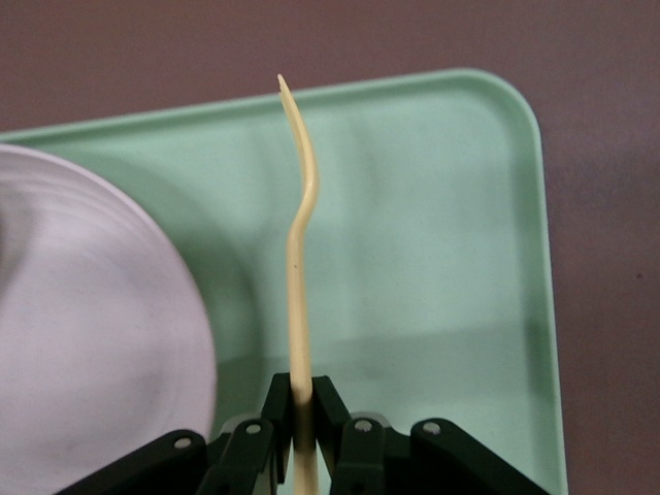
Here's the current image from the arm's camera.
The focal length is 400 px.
Next, the distance between the plate near x=83, y=340 and the bare tray near x=444, y=258. Roughly is fine. around 7 inches
Say which is more distant from the camera: the fork near x=297, y=236 or the spot at pixel x=124, y=274. the spot at pixel x=124, y=274
Estimate the real-world distance between the spot at pixel x=367, y=396 and the fork near x=297, y=236. Roughly is fine. around 4 inches
How far away from the viewer does the spot at pixel x=413, y=413 sit? Roughly is fine. around 8 inches
More than 4 inches between the camera and the bare tray near x=444, y=258? (yes/no) yes
